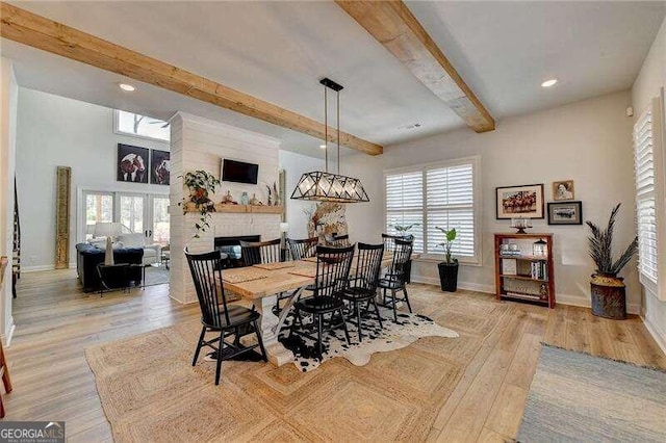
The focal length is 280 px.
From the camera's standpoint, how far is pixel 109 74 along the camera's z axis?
3086 mm

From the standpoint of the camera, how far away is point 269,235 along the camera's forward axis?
18.3ft

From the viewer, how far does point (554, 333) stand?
124 inches

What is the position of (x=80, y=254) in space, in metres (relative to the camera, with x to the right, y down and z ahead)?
(-4.70, 0.61, 5.29)

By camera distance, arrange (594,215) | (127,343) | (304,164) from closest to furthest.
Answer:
(127,343) → (594,215) → (304,164)

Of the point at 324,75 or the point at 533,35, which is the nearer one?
the point at 533,35

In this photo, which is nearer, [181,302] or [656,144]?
[656,144]

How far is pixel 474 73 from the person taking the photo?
3.26m

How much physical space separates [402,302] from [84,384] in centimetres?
360

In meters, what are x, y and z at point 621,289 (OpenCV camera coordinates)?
(3.56, 0.84, 3.51)

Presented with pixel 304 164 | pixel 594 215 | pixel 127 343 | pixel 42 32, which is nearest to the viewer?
pixel 42 32

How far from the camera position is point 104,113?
25.8 ft

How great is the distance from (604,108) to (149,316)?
6.77 meters

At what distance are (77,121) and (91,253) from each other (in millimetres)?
4843

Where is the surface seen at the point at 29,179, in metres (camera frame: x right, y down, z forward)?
(-7.41, -1.03, 6.94)

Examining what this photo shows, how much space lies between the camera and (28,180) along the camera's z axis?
22.7ft

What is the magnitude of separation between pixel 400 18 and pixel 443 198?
380cm

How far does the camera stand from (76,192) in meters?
7.50

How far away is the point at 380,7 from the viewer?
6.58ft

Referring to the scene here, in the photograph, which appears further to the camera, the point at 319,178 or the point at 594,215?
the point at 594,215

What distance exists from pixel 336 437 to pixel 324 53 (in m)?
3.17

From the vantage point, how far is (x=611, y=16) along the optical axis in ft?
7.69

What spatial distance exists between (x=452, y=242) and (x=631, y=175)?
251 cm
